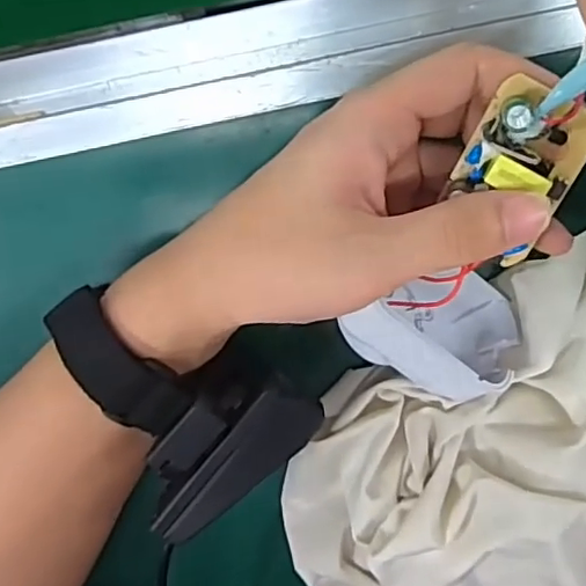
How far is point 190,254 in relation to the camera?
0.240m

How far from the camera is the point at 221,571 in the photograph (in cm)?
33.6

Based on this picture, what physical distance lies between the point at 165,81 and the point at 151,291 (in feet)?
0.313

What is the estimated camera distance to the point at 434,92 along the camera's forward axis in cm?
21.8

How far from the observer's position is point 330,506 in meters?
0.311

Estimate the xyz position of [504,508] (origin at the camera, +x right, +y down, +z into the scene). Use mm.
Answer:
(79, 78, 245)

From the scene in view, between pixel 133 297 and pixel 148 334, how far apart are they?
14 mm

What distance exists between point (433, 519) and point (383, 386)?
0.180 ft

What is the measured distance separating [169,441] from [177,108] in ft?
0.431

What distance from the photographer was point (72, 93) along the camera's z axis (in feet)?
0.943

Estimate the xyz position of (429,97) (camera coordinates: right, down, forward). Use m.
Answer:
(0.046, -0.065, 0.218)

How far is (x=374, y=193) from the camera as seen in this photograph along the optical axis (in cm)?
22.3

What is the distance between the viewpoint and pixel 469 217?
204 millimetres

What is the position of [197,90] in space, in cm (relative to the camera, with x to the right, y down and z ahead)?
(-3.6, -8.3, 28.0)

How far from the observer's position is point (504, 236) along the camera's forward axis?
206 millimetres

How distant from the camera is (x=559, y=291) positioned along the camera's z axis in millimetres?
254

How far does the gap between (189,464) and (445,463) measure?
0.312ft
